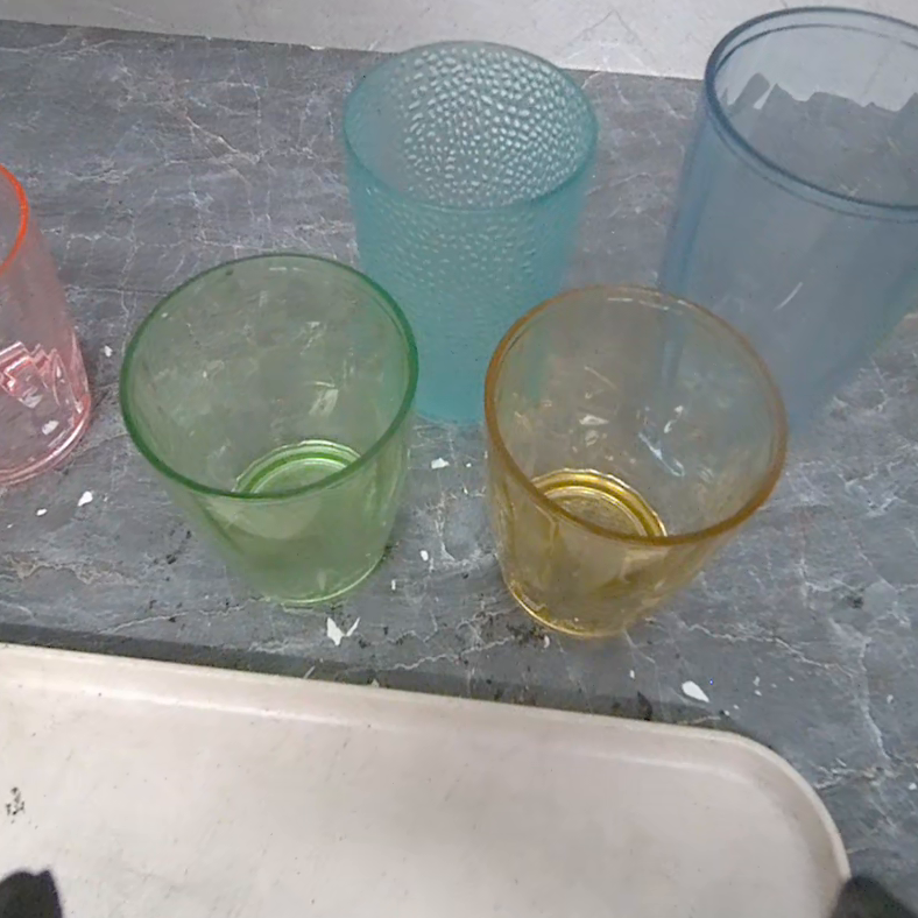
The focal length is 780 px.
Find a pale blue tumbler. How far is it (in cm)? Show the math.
Position in the image: (457, 254)
Endpoints: (352, 204), (570, 255)
Size in pixels = √((570 − 352)² + (255 − 204)²) = 224 px
Physical size ≈ 6.9 cm
Distance = focal length × physical size / size in pixels = 780 × 6.9 / 224 = 24.0 cm
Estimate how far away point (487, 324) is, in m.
0.262
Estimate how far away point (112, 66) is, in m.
0.439
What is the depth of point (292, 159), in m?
0.405
